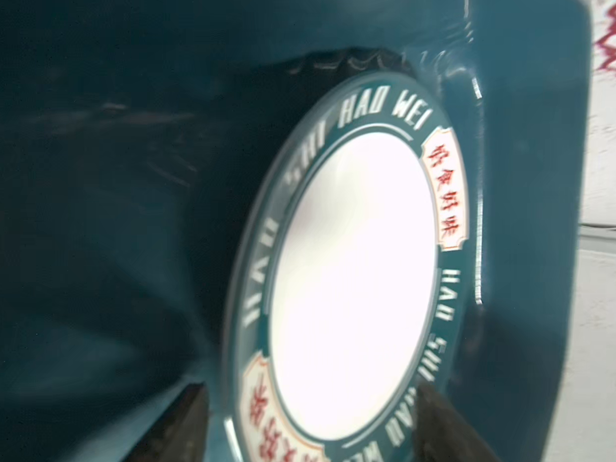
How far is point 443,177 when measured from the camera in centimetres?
18.1

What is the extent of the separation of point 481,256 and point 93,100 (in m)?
0.27

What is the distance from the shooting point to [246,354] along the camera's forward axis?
9.4 cm

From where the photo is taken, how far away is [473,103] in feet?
0.70

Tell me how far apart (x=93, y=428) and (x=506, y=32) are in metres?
0.23

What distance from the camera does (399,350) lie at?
18.0 centimetres

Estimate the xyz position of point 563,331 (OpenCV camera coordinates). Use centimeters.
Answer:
(18.9, 6.9, 24.7)

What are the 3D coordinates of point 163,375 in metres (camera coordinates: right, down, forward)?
(-0.041, 0.038, 0.097)

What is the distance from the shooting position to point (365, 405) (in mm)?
163

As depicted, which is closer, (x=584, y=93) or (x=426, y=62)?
(x=426, y=62)

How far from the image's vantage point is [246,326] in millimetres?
91

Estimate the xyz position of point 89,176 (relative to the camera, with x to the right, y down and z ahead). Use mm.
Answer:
(-51, -12, 77)

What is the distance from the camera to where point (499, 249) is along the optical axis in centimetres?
25.4

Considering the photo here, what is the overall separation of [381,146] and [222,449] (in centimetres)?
12.2

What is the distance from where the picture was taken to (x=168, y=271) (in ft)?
0.31

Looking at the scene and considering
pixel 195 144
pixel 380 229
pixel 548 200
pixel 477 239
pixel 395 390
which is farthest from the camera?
pixel 477 239

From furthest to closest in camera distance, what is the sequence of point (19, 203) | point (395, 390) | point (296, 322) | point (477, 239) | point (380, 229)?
point (477, 239), point (395, 390), point (380, 229), point (296, 322), point (19, 203)

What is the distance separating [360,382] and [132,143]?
5.28 inches

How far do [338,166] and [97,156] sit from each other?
0.249 ft

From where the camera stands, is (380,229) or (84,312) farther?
(380,229)

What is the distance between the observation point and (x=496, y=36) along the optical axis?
17.5 centimetres

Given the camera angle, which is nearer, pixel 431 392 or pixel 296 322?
pixel 431 392

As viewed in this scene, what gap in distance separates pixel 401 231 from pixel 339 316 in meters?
0.05
